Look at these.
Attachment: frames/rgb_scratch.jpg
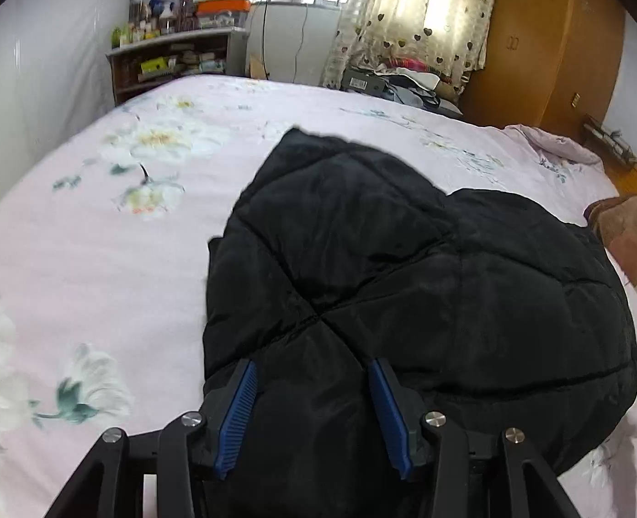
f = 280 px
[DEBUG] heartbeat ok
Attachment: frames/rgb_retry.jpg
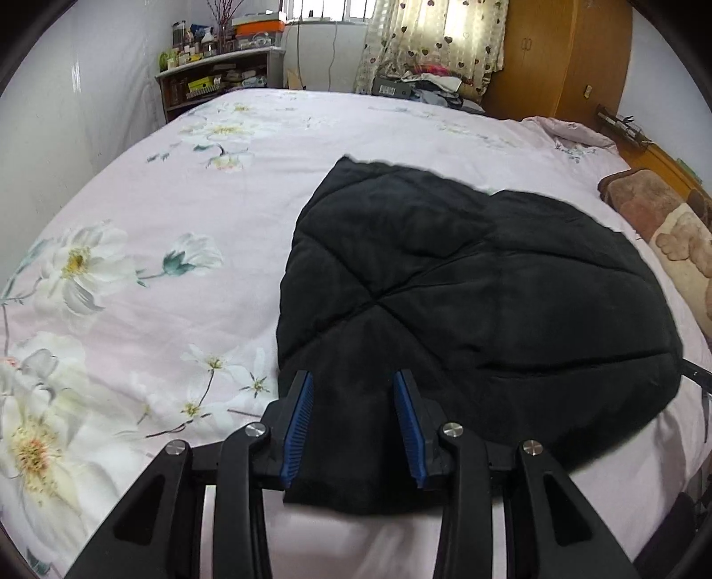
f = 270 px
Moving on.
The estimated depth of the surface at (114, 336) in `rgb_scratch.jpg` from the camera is 0.16 m.
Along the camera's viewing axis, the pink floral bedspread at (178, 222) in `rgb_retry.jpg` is 0.24 m out.
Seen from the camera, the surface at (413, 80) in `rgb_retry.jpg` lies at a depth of 1.20 m.
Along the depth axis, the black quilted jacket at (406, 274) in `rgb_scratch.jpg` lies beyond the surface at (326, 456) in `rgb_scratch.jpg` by 0.04 m.
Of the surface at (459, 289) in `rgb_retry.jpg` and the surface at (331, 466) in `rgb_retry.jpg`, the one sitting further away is the surface at (459, 289) in `rgb_retry.jpg`.
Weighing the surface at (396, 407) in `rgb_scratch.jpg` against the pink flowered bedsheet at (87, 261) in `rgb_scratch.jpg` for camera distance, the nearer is the surface at (396, 407) in `rgb_scratch.jpg`.
